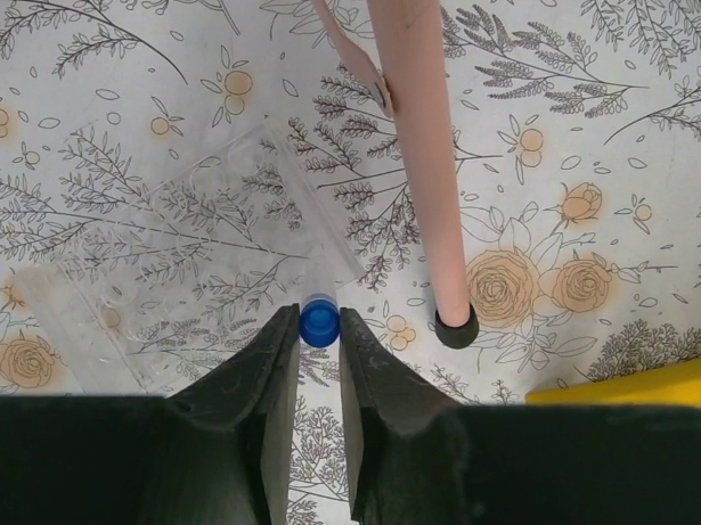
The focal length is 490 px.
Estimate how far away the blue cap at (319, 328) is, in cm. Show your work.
Physical size ≈ 1.4 cm
Opposite edges: (319, 300), (319, 347)
Apparent size = 347 - 300 = 47 px
Distance = focal length × physical size / apparent size = 490 × 1.4 / 47 = 14.6 cm
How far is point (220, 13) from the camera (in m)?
0.222
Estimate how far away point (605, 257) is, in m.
0.232
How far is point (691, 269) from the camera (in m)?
0.231
